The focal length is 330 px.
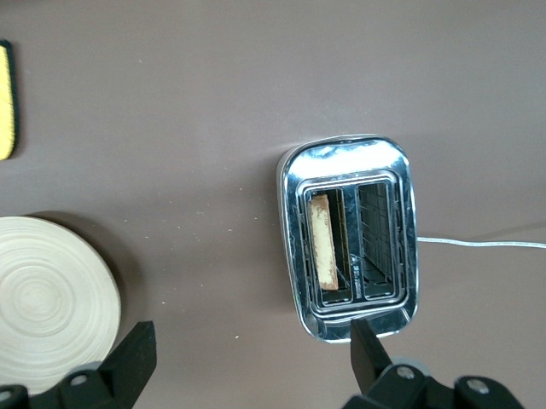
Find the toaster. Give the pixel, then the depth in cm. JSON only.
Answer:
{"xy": [342, 159], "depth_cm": 37.1}

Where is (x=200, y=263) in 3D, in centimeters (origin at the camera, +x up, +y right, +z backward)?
(-9.9, -12.9, -56.6)

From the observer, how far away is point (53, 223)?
521 mm

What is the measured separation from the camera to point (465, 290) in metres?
0.589

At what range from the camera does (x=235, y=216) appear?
0.556 metres

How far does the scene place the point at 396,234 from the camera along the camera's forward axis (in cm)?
39.0

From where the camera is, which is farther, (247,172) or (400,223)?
(247,172)

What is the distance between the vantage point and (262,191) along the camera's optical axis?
0.552m

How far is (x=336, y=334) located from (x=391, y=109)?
0.364 m

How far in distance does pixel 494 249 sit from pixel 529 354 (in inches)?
8.76

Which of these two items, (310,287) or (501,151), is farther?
(501,151)

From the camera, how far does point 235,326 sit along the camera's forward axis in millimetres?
585

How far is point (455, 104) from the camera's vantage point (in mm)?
542

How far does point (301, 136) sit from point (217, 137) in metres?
0.138

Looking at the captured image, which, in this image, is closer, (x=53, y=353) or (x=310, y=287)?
(x=310, y=287)

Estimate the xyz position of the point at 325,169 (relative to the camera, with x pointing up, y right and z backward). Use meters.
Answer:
(0.040, 0.057, -0.371)

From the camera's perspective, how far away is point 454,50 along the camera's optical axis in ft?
1.740

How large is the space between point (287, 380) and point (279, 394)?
3.3 cm

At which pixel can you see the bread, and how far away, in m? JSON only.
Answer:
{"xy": [322, 241], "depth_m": 0.396}
